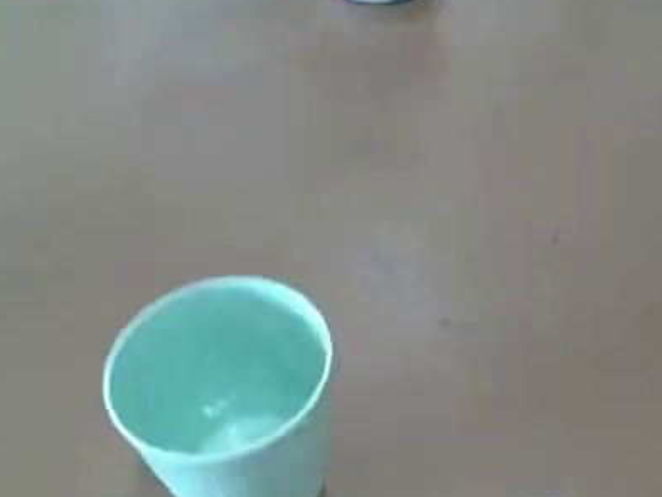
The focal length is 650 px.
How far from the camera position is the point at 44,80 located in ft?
1.886

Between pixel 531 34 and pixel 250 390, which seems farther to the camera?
pixel 531 34

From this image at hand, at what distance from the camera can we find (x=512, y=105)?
1.605 ft

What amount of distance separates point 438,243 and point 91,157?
259 mm

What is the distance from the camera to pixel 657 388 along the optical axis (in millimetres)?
291

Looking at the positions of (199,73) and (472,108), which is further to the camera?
(199,73)

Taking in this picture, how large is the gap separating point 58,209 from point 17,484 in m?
0.199

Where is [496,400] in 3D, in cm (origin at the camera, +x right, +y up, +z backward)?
(7.6, -7.0, -29.4)

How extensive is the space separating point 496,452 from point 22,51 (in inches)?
22.20

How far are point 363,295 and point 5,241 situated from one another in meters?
0.226

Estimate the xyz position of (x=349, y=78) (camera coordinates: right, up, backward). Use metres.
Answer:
(0.016, 0.138, -0.538)

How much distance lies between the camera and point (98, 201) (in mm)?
436

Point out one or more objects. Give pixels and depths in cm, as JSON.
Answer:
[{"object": "green cup", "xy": [223, 406], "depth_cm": 28.1}]

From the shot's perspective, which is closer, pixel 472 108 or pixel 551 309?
pixel 551 309

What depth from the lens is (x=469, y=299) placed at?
34.3 centimetres

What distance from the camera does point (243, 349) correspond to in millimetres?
269

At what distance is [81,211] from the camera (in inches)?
16.91

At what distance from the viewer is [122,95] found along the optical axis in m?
0.544
